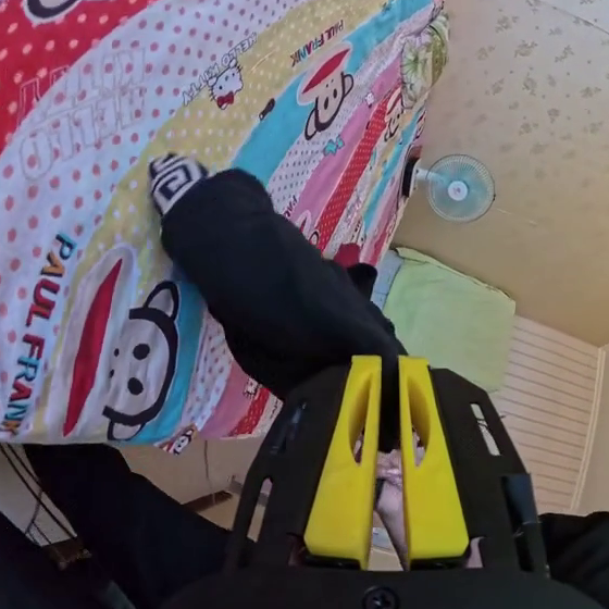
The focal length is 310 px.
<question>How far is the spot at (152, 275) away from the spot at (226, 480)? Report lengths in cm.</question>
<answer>168.6 centimeters or so.</answer>
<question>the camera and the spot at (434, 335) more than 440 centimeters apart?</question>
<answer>no</answer>
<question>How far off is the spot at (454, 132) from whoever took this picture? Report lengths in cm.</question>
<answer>It's about 116.5 centimeters away.</answer>
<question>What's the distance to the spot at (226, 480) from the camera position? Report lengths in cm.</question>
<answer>The depth is 159.6 centimeters.</answer>
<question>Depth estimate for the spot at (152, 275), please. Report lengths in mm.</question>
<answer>About 286 millimeters from the camera.</answer>
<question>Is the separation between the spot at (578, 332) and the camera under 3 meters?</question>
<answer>yes</answer>
